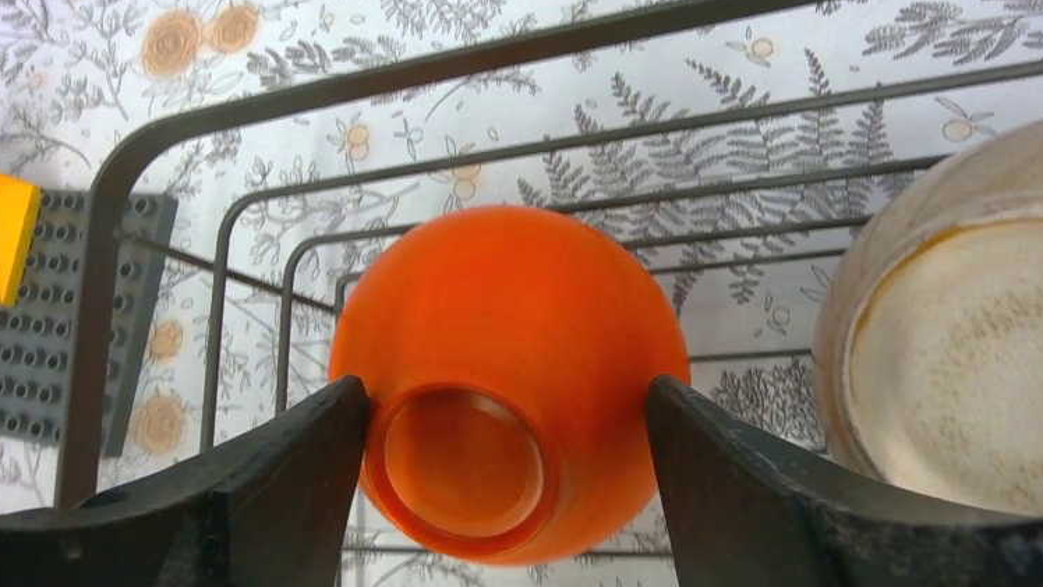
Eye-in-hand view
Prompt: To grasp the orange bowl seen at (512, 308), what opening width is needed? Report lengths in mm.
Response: around 85 mm

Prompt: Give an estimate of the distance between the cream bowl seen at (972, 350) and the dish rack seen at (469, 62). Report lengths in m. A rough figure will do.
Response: around 0.12 m

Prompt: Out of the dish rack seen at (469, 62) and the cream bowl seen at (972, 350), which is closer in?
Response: the cream bowl

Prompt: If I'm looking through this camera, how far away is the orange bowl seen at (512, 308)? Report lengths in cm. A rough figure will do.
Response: around 15 cm

